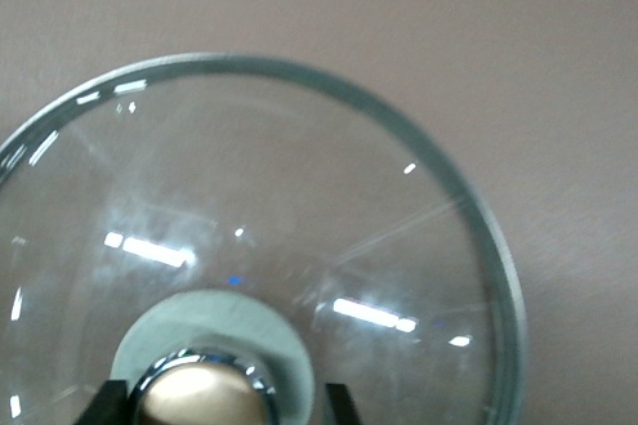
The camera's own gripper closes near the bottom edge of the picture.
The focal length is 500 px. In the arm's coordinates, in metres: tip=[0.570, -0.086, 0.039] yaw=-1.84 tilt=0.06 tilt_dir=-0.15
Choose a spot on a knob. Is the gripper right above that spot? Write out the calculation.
Knob: pixel (203, 420)
Where the gripper would land: (226, 423)
Error right in the image ≈ -0.006 m
Error up in the image ≈ 0.009 m
Image right, in the arm's axes = (cos(yaw), sin(yaw)) = (cos(-1.84), sin(-1.84)) = (-0.266, -0.964)
Image up, in the arm's axes = (-sin(yaw), cos(yaw)) = (0.964, -0.266)
Move = error right * image right + error up * image up = -0.006 * (-0.266, -0.964) + 0.009 * (0.964, -0.266) = (0.010, 0.003) m
Target = tip + move = (0.570, -0.086) + (0.010, 0.003) = (0.580, -0.083) m
Distance to move = sqrt(0.010^2 + 0.003^2) = 0.010 m
Lined up (within 0.02 m)? 0.010 < 0.02, so yes
